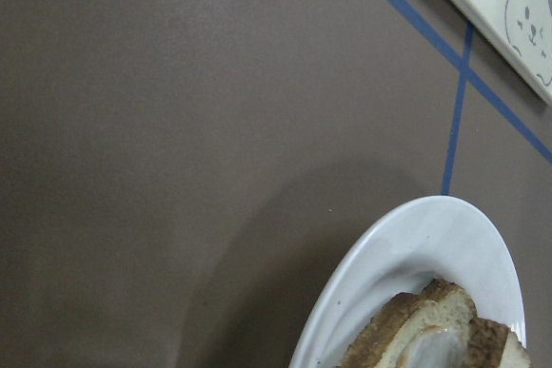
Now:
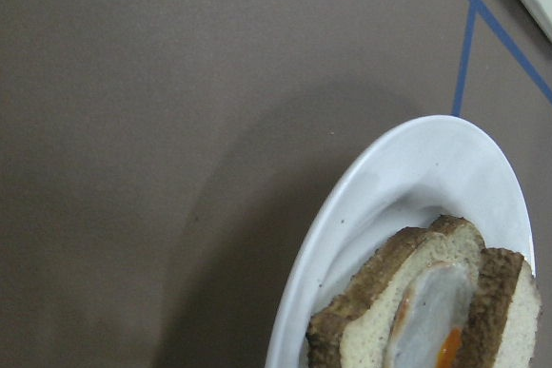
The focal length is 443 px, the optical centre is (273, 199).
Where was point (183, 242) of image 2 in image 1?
[192, 326]
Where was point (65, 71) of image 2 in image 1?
[91, 184]
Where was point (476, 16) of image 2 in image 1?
[466, 85]
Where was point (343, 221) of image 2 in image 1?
[339, 302]
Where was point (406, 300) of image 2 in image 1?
[400, 367]
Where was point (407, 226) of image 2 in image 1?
[401, 292]
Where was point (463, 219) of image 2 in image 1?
[453, 284]
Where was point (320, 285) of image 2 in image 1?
[318, 362]
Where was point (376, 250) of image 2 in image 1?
[371, 318]
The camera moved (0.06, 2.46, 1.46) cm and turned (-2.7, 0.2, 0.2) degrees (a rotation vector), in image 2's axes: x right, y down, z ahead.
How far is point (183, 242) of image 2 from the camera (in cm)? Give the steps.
Match in image 1: (192, 326)
Lens distortion: small
Corrected for the turn = (192, 326) rotated by (2.7, -0.2, -0.2) degrees = (192, 304)
Disparity in y = 304 − 242 = 62 px
Pixels from centre = 304 − 199 = 105 px
Depth = (focal length × move down − pixels from centre × move ahead) ÷ disparity = (443 × 2.46 − 105 × 1.46) ÷ 62 = (1089.78 − 153.3) ÷ 62 = 936.48 ÷ 62 = 15.1 cm
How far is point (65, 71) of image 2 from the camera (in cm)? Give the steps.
Match in image 1: (91, 184)
Lens distortion: small
Corrected for the turn = (91, 184) rotated by (2.7, -0.2, -0.2) degrees = (89, 164)
Disparity in y = 164 − 71 = 93 px
Pixels from centre = 164 − 199 = -35 px
Depth = (focal length × move down − pixels from centre × move ahead) ÷ disparity = (443 × 2.46 − (-35) × 1.46) ÷ 93 = (1089.78 − (-51.1)) ÷ 93 = 1140.88 ÷ 93 = 12.3 cm
